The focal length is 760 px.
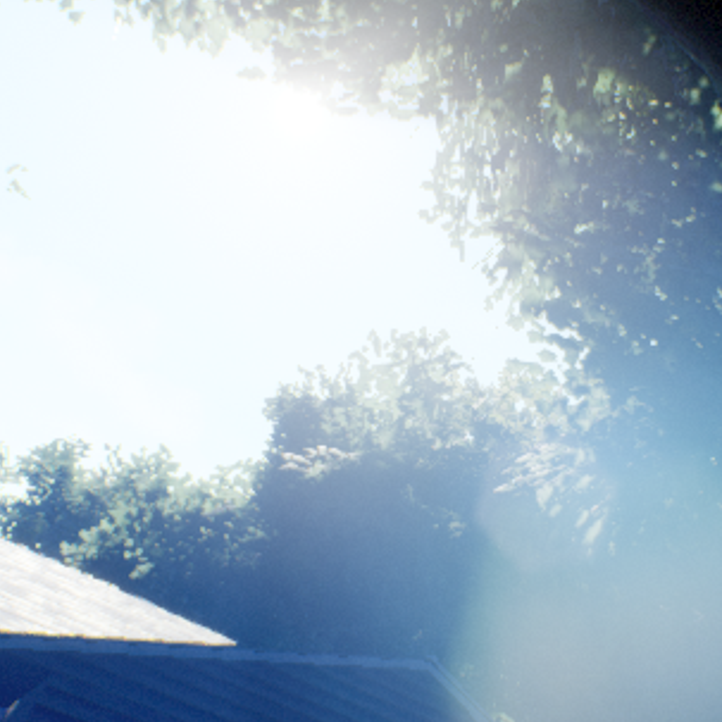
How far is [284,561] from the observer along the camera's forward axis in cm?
2753

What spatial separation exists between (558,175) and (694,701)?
44.5 feet

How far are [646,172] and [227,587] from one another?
61.7ft

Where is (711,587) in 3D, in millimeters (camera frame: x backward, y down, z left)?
(-20641, 6709, -10365)

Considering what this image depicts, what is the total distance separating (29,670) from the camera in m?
12.5

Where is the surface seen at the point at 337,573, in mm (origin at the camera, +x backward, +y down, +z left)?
(-27947, 7848, 673)

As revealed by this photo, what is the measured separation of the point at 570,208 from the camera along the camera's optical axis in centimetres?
1810

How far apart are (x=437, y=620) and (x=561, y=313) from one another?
12883mm

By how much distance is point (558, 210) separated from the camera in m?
17.4

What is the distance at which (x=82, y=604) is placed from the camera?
14.2 metres

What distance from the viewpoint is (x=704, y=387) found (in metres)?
15.7

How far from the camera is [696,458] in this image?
16724 millimetres

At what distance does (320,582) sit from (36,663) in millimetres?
17034

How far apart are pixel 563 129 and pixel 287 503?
16.3 m

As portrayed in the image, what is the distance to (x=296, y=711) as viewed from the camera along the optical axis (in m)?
12.0

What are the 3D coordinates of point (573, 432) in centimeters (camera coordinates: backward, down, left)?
(-1391, 138, -408)

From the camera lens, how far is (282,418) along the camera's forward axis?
3522 centimetres

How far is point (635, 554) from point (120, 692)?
17.0 m
